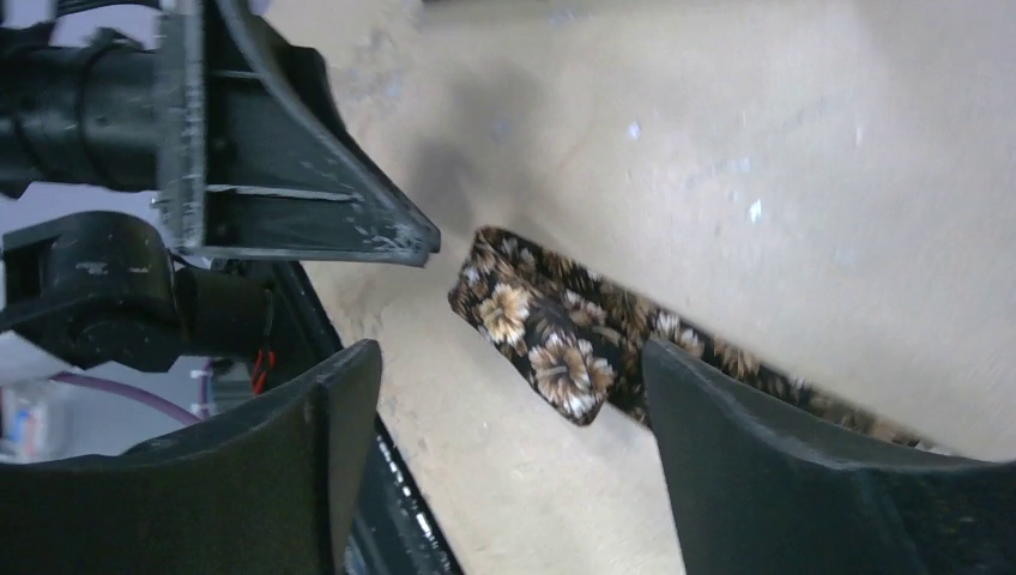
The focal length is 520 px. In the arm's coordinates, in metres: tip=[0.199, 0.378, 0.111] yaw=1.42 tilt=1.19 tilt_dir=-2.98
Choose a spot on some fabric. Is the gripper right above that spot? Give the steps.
Fabric: pixel (569, 326)
Spot straight below the gripper: (656, 364)
Error right in the image ≈ -0.026 m
Error up in the image ≈ 0.015 m
Image right, in the arm's axes = (cos(yaw), sin(yaw)) = (cos(1.42), sin(1.42)) = (0.150, 0.989)
Image up, in the arm's axes = (-sin(yaw), cos(yaw)) = (-0.989, 0.150)
Move = error right × image right + error up × image up = -0.026 × (0.150, 0.989) + 0.015 × (-0.989, 0.150) = (-0.019, -0.023) m
Goal = tip + move = (0.199, 0.378) + (-0.019, -0.023) = (0.180, 0.355) m
Distance to move = √((-0.019)² + (-0.023)²) = 0.030 m
Lined up (within 0.02 m)? 0.030 ≥ 0.02, so no
